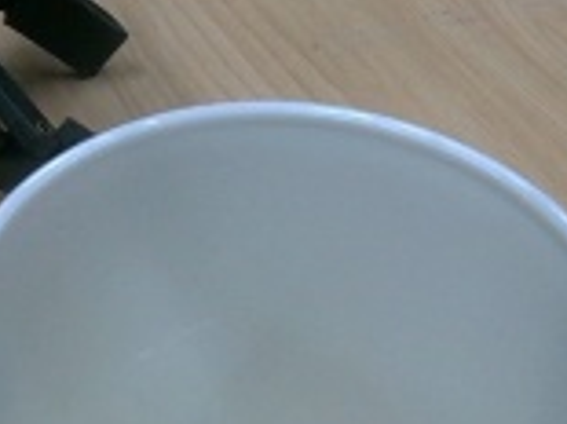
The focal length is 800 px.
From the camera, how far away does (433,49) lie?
0.335m

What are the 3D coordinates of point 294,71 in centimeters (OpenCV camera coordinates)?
(0.3, -5.5, 32.2)

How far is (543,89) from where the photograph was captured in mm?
317

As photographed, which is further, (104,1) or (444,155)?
(104,1)

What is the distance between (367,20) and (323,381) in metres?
0.251

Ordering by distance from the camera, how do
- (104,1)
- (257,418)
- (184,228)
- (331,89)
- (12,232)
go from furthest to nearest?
1. (104,1)
2. (331,89)
3. (257,418)
4. (184,228)
5. (12,232)

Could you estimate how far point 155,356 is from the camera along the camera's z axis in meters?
0.115

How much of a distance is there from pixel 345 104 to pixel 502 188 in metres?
0.215

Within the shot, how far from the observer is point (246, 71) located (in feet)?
1.054

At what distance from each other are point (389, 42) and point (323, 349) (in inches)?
9.33

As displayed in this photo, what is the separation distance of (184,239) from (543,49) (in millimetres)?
271

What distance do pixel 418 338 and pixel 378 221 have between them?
0.056ft

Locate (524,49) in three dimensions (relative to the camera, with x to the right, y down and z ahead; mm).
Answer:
(95, -64, 340)

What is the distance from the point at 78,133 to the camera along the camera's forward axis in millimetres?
218

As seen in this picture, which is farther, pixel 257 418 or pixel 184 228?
pixel 257 418

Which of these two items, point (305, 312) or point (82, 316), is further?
point (305, 312)

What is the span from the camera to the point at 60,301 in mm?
92

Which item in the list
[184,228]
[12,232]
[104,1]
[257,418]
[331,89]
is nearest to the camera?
[12,232]

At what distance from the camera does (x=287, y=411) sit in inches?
5.29

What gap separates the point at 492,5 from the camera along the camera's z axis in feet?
1.199

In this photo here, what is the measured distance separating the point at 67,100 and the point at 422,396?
0.223 meters

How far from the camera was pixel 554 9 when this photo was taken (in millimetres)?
366

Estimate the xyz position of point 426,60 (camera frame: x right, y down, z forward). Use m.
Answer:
(0.055, -0.059, 0.330)
